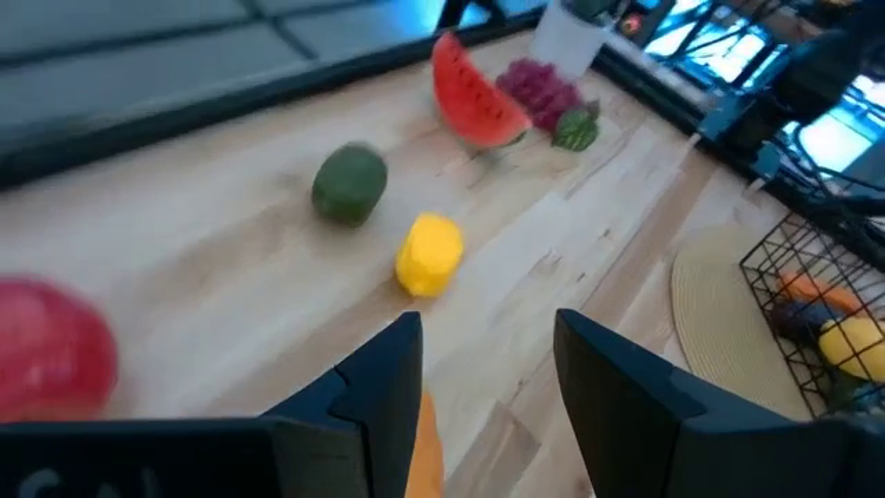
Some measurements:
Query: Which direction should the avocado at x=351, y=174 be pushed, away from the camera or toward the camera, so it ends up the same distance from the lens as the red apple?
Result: toward the camera
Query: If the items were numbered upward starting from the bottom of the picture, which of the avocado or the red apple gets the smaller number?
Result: the red apple
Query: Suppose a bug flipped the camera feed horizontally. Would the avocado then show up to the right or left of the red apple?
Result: left
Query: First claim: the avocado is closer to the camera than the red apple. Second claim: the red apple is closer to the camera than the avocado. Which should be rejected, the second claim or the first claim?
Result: the first claim
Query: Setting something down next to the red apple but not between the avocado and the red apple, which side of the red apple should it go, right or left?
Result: left
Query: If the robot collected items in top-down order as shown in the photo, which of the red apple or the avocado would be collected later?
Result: the red apple
